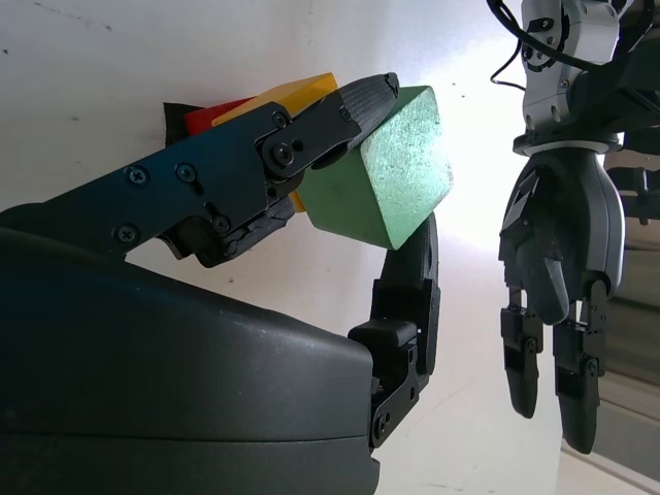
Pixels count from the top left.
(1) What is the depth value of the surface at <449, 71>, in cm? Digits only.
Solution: 37.2
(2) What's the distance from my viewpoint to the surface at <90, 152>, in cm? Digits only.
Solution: 21.0
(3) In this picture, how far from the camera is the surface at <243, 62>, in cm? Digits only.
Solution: 25.2
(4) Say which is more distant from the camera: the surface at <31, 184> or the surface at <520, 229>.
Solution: surface at <520, 229>
